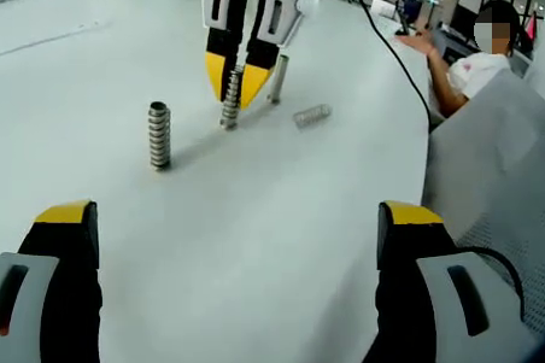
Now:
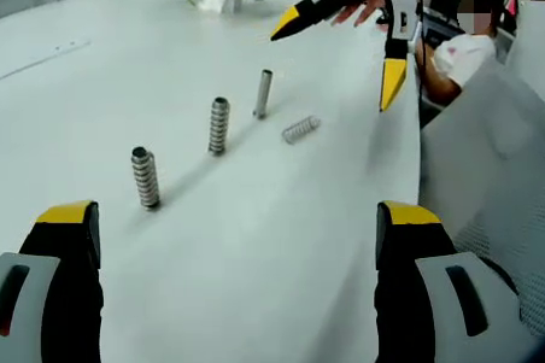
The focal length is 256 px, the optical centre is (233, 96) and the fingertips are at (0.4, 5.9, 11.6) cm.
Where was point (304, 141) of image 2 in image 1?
[315, 127]
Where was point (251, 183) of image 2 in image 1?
[260, 158]
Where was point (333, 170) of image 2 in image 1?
[340, 156]
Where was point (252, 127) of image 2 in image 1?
[265, 108]
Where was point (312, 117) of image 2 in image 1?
[324, 105]
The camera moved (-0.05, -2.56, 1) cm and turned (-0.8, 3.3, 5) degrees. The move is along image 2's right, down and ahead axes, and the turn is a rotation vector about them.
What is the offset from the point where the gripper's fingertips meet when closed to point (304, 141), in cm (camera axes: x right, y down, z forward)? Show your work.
Match in image 1: (315, 127)
Lens distortion: small
Corrected for the turn = (315, 127) rotated by (0.8, -3.3, -5) degrees = (301, 116)
Shift in y = 116 - 141 = -25 px
Pixels from centre = 116 - 96 = 20 px
Depth = (focal length * move down - pixels from centre * move ahead) / shift = (256 * (-2.56) - 20 * 1) / (-25) = (-655.36 - 20) / (-25) = -675.36 / (-25) = 27.0 cm
Right of the camera ≈ 7.9 cm
Down from the camera ≈ 4.9 cm
From the fingertips = (right, down, depth) - fingertips = (7.9, 4.9, 27.0) - (0.4, 5.9, 11.6) = (7.5, -1.0, 15.4) cm
Between the fingers? no
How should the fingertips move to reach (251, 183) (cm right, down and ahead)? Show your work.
Match in image 1: (260, 158)
Lens distortion: too large to triangulate
Depth ≈ 20.8 cm
Right of the camera ≈ 1.5 cm
Down from the camera ≈ 7.4 cm
From the fingertips = (right, down, depth) - fingertips = (1.5, 7.4, 20.8) - (0.4, 5.9, 11.6) = (1.1, 1.5, 9.2) cm
Between the fingers? no
